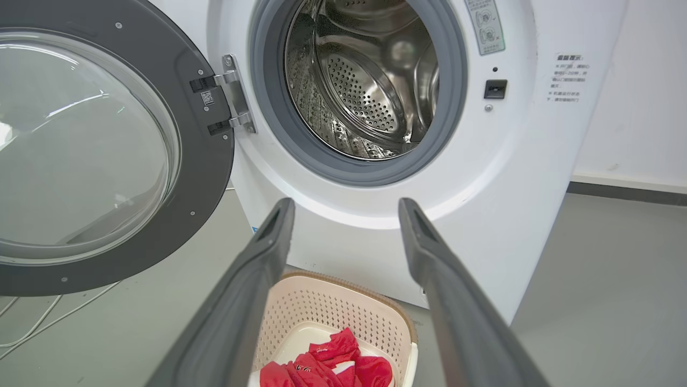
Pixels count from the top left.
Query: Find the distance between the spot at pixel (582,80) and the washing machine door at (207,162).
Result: 53.2 cm
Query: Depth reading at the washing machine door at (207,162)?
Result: 47.3 cm
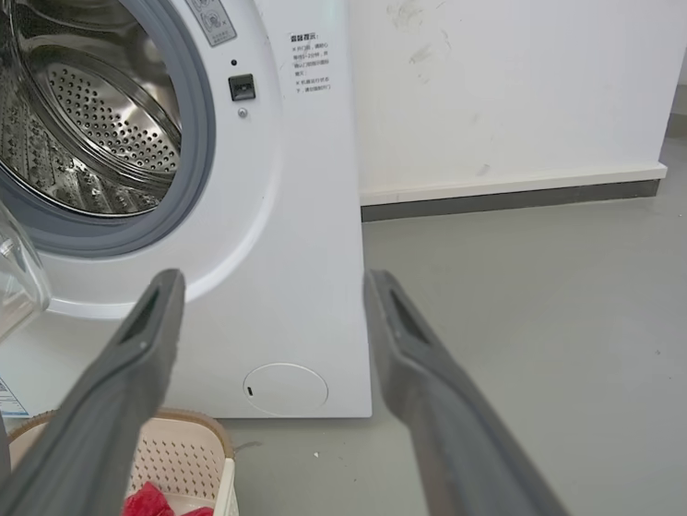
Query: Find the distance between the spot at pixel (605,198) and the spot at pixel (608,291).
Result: 34.5 cm
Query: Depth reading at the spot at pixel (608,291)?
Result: 89.8 cm
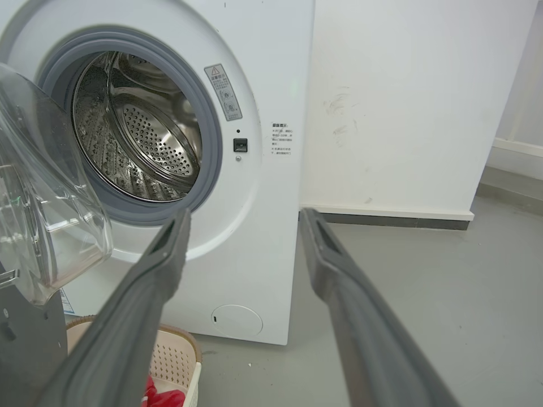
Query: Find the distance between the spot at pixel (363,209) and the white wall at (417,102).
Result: 41.6 cm
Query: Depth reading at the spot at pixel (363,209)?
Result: 113.8 cm
